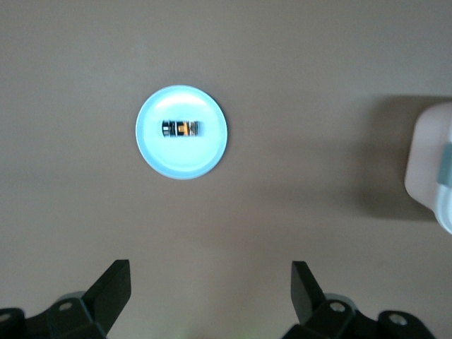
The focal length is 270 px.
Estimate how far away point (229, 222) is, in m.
0.604
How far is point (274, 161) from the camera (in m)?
0.571
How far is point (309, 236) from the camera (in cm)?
60.4
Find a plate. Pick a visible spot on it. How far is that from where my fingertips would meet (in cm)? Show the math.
Where the fingertips would meet: pixel (211, 276), depth ≈ 16.4 cm
Plate: pixel (182, 161), depth ≈ 57.5 cm
Ahead = object depth − fingertip depth = 57.5 − 16.4 = 41.1 cm
Right of the fingertips ≈ -8.5 cm
Down from the fingertips ≈ -8.6 cm
Distance = √(ahead² + right² + down²) = √(41.1² + (-8.5)² + (-8.6)²) = 42.8 cm
